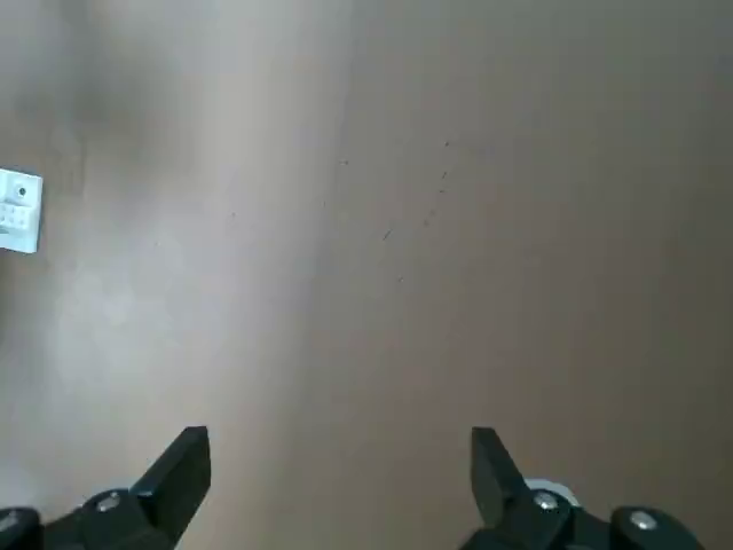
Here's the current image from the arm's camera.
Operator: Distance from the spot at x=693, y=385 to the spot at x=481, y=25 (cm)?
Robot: 51.3 centimeters
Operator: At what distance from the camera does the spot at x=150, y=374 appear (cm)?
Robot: 58.8 centimeters
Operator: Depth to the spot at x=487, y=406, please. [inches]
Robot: 22.5 inches
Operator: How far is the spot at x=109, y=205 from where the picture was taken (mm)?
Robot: 561 millimeters
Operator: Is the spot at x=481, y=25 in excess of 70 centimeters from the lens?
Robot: nope
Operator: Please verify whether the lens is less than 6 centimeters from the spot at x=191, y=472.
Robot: nope
